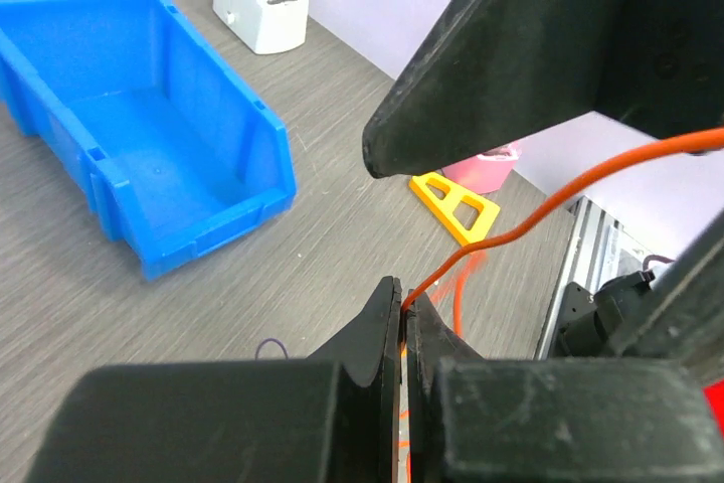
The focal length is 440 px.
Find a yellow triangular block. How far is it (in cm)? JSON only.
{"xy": [459, 195], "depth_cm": 60.3}
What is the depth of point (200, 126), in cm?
47.2
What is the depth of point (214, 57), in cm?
40.6
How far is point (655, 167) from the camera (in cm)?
68.0
